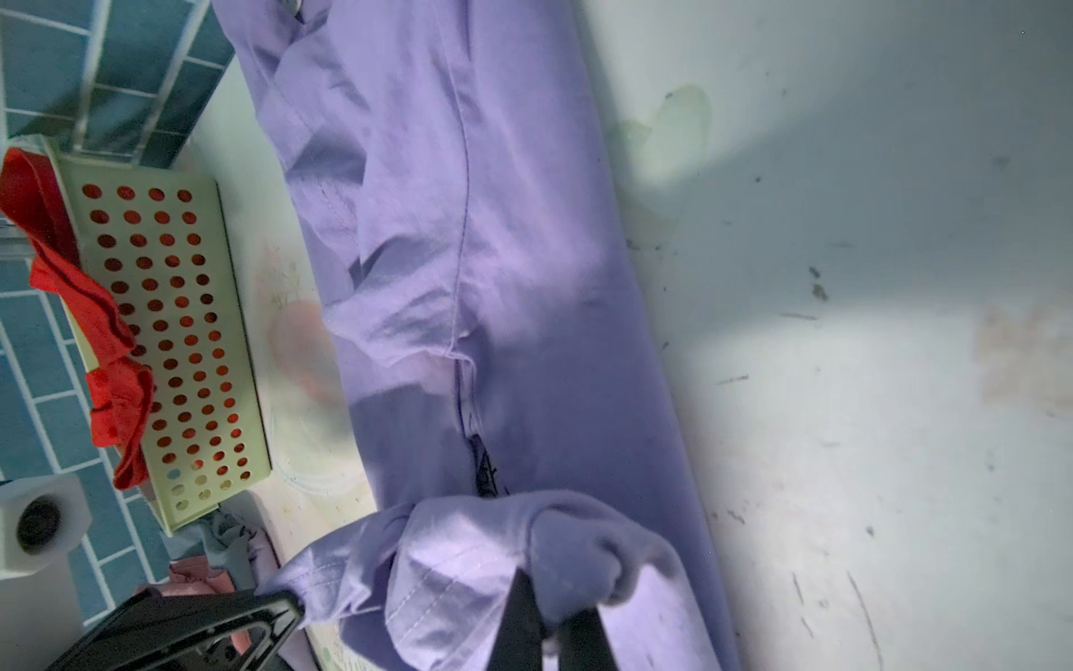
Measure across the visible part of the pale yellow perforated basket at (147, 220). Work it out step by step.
Real span ≈ 26.2 cm
Edges: (132, 168), (223, 499)
Apparent span = √((223 − 132)² + (499 − 168)²) = 343 px
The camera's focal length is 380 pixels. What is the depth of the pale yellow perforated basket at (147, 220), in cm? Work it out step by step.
Depth = focal length × real span / apparent span = 380 × 26.2 / 343 = 29.0 cm
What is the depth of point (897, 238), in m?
0.091
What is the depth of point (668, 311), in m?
0.125
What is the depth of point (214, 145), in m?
0.287
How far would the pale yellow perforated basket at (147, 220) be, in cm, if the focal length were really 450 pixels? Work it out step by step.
Depth = focal length × real span / apparent span = 450 × 26.2 / 343 = 34.4 cm
